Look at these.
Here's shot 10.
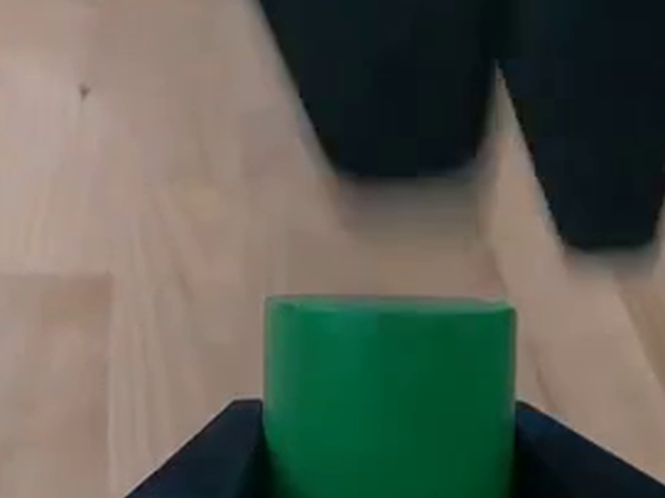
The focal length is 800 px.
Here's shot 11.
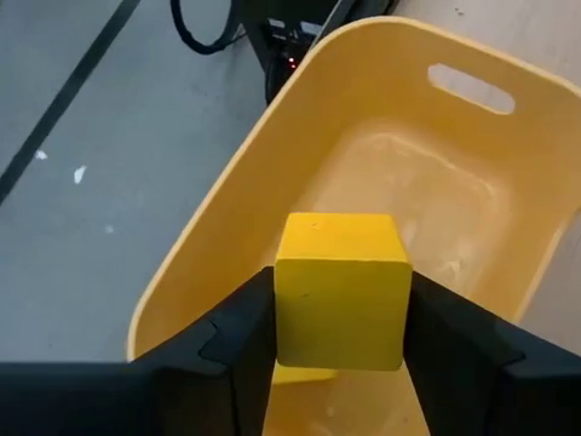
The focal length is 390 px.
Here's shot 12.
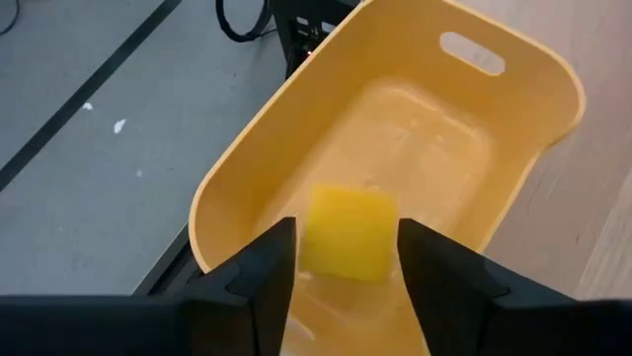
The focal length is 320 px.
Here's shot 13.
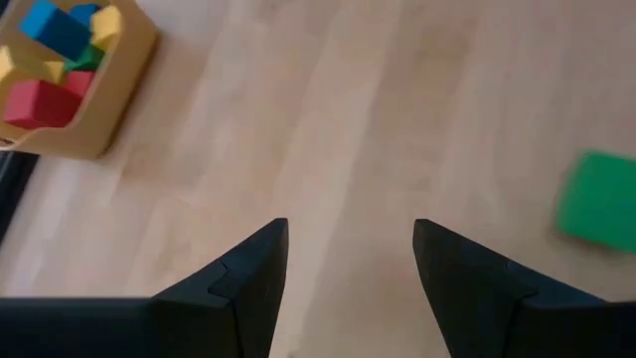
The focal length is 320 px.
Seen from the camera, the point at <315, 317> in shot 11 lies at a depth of 9 cm.
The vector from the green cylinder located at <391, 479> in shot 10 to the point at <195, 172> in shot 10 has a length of 23 cm.
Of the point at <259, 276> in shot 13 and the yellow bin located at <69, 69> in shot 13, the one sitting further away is the yellow bin located at <69, 69> in shot 13.
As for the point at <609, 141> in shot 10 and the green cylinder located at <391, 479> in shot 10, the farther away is the point at <609, 141> in shot 10.
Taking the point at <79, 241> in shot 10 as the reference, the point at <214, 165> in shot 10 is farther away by 4 cm.
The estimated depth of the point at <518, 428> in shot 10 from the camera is 9 cm.
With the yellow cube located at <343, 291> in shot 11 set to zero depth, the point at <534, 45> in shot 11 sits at 10 cm.
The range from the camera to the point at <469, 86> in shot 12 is 16 cm.
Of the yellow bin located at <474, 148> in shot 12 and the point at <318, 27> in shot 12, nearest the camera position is the yellow bin located at <474, 148> in shot 12.
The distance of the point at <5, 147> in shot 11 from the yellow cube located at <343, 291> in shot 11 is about 155 cm.
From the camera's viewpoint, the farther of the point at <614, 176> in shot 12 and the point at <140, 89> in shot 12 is the point at <140, 89> in shot 12.
